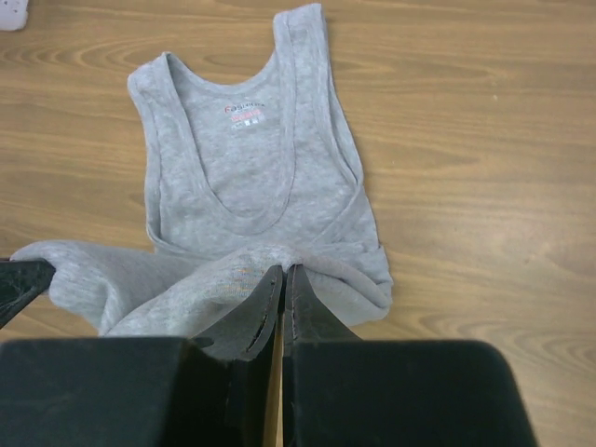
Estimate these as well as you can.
What's farther from the viewpoint: the point at (400, 198) or the point at (90, 86)?
Answer: The point at (90, 86)
What's the camera depth reading for the point at (332, 183)?
Answer: 31.8 cm
What depth would a depth sensor at the camera report for the point at (143, 167)?
Answer: 36.8 cm
